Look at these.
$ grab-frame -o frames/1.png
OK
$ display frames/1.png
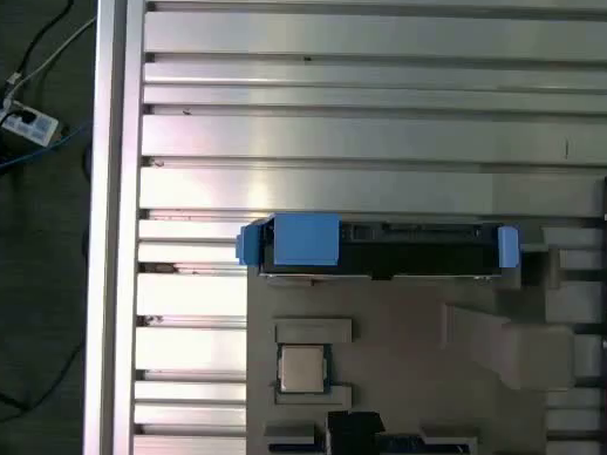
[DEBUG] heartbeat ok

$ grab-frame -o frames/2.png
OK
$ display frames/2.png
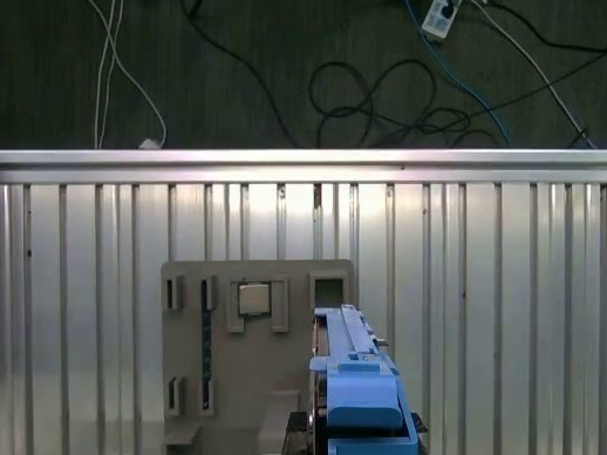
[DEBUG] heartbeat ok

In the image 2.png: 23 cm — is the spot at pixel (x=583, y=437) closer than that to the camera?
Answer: no
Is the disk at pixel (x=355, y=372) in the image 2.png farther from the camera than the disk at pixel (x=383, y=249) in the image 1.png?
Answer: no
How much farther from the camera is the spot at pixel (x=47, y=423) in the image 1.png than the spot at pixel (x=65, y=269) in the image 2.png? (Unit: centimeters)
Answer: 65.1 cm
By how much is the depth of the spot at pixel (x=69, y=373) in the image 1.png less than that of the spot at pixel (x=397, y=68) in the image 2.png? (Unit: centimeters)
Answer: 19.6 cm
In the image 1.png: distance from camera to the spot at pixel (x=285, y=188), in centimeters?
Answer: 35.3 cm
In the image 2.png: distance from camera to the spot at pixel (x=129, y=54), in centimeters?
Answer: 140.1 cm
